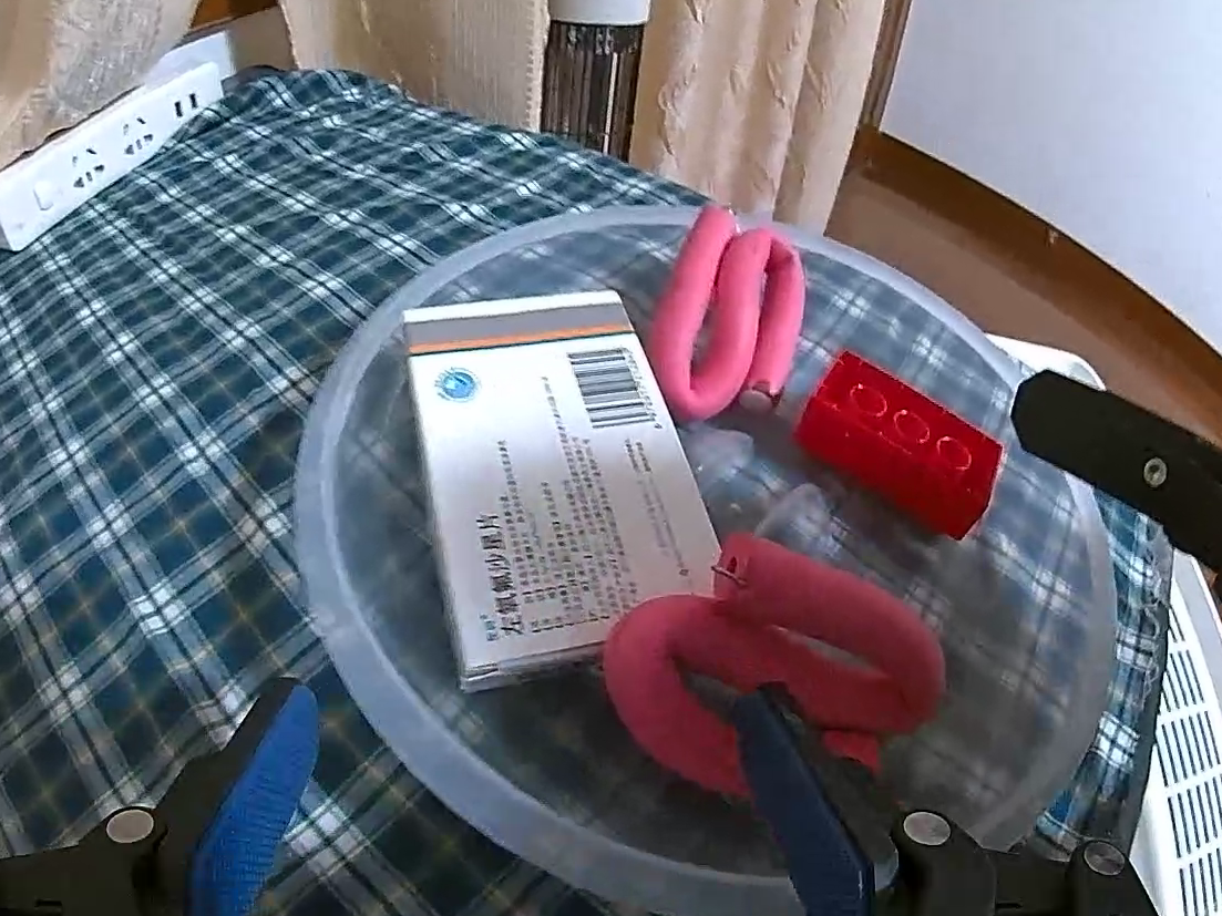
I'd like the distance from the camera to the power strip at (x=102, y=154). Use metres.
~0.316 metres
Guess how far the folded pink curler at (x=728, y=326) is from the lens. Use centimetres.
~19.9 centimetres
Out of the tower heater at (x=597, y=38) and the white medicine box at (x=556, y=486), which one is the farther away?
the tower heater
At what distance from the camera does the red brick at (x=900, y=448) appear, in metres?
~0.179 metres
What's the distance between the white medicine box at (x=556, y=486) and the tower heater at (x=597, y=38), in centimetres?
~53.8 centimetres
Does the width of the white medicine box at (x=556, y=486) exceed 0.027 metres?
yep
